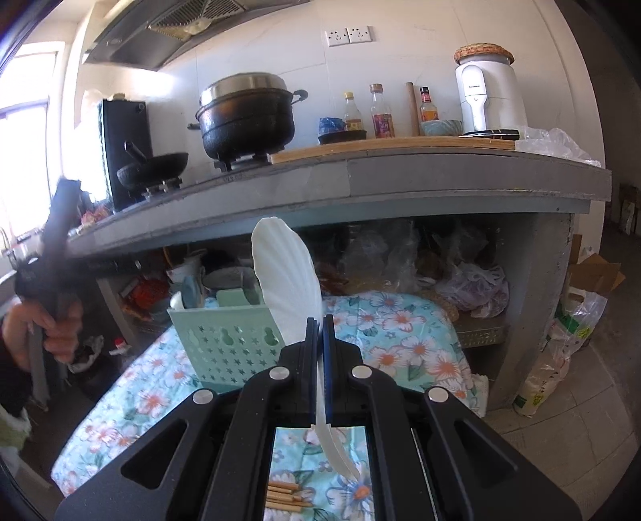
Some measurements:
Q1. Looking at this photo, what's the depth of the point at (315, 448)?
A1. Around 21.7 cm

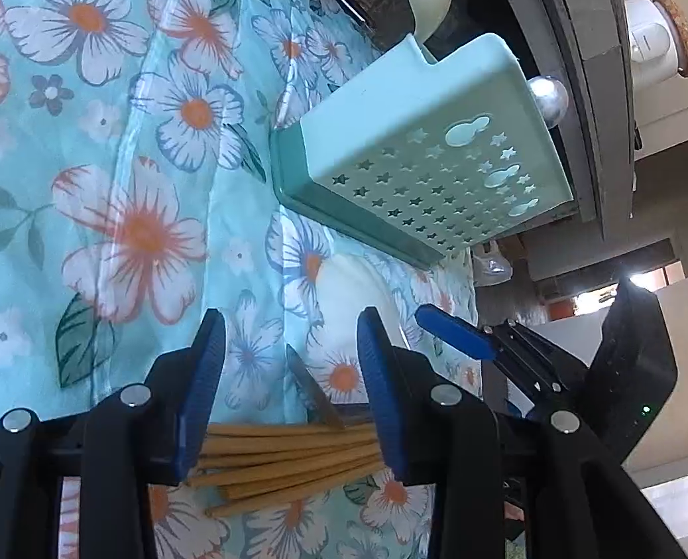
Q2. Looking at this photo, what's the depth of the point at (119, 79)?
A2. Around 13.4 cm

